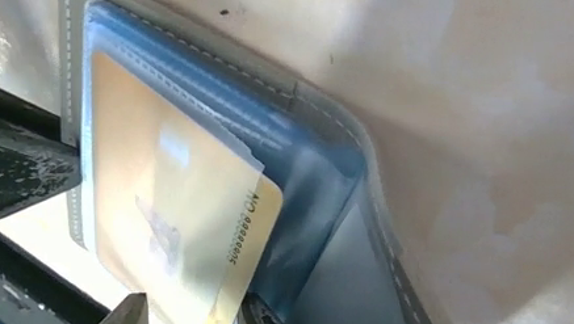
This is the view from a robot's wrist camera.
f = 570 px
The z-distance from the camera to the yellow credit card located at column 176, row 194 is 13.3 cm.
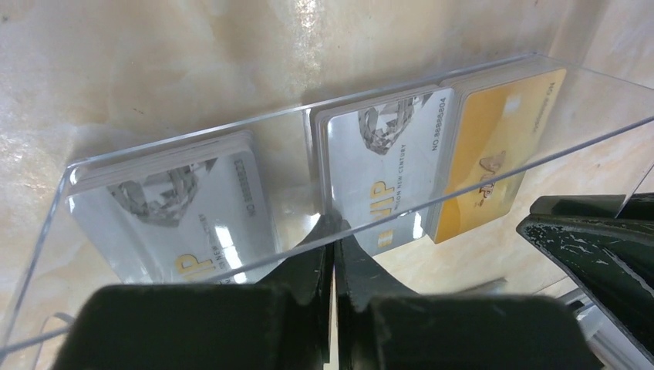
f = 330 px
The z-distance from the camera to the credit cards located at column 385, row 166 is 13.8 cm.
